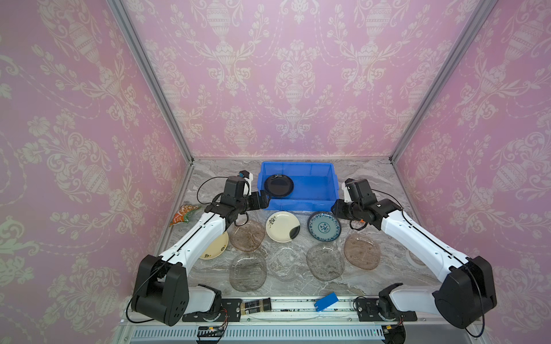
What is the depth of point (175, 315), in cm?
44.2
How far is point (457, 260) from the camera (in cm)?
43.3
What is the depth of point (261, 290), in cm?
79.9
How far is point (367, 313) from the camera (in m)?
0.742
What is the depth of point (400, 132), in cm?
113.1
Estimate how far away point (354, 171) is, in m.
1.179
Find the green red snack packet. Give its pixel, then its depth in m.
(185, 212), 0.989 m
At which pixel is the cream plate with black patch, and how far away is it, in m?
(283, 226), 0.960 m
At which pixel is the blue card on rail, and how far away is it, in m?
(322, 304), 0.750 m
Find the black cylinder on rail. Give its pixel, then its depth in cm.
(264, 304), 73.7 cm
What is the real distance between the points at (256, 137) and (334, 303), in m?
0.848
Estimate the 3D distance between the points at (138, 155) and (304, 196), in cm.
74.5
